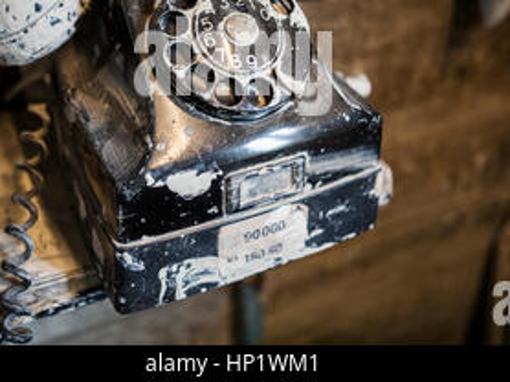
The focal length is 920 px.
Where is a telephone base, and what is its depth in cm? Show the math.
Position in the image: (232, 243)
Opposite edges: (103, 280), (378, 199)
Size in pixels = √((378 - 103)² + (280 - 199)²) = 287 px
Physical size ≈ 14.6 cm
Depth = focal length × physical size / size in pixels = 920 × 14.6 / 287 = 46.8 cm
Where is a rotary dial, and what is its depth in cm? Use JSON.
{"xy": [228, 41], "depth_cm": 47.8}
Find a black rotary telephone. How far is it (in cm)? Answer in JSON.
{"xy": [186, 79], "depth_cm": 46.8}
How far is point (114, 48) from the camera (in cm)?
49.2
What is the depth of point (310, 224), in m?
0.488
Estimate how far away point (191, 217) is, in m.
0.457
